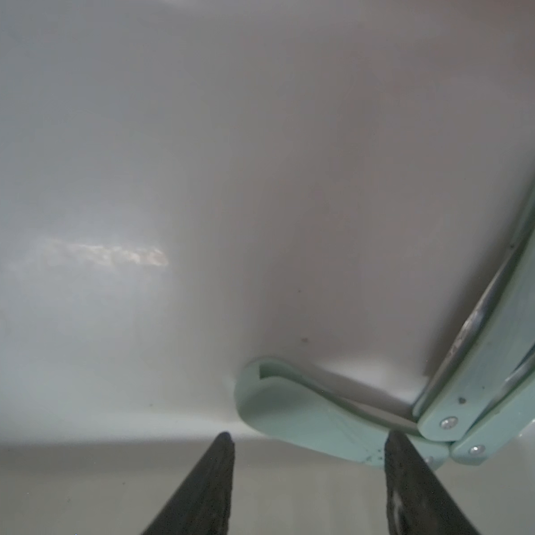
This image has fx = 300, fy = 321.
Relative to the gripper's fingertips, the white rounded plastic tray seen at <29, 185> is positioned 0.055 m to the left, 0.076 m up and 0.002 m back.
